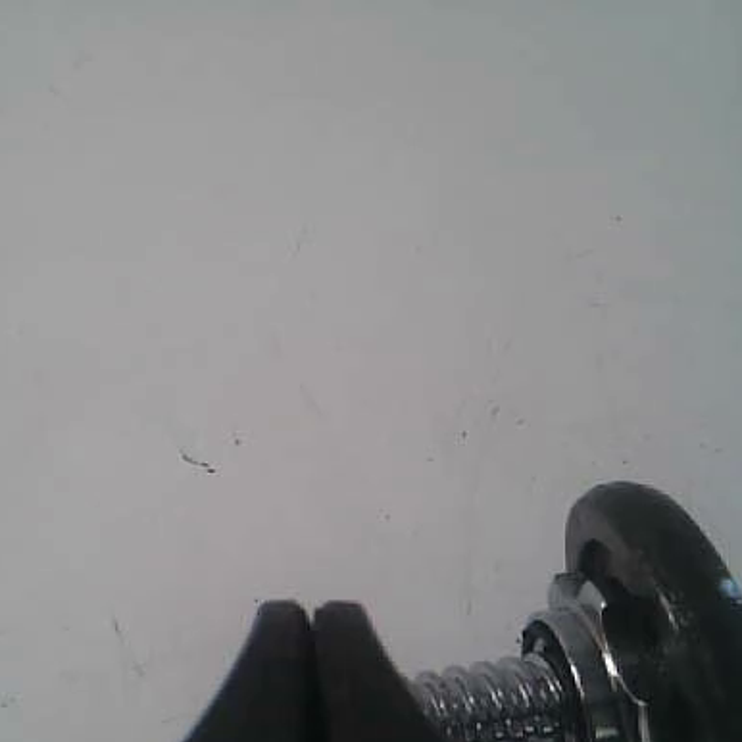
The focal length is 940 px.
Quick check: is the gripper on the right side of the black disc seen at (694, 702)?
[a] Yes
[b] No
b
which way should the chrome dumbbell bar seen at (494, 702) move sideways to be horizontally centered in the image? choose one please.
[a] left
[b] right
a
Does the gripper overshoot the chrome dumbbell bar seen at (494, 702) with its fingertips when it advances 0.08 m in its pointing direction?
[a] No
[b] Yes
b
